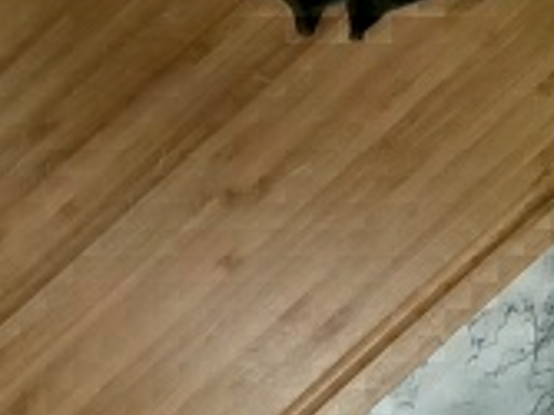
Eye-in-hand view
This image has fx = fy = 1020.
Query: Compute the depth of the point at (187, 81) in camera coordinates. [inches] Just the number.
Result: 18.3
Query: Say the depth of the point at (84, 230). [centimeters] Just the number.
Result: 45.6
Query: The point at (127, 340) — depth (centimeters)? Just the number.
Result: 45.4
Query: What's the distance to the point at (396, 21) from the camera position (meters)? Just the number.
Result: 0.470
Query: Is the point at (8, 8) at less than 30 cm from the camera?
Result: No
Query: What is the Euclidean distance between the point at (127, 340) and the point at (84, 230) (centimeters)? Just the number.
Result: 5.3
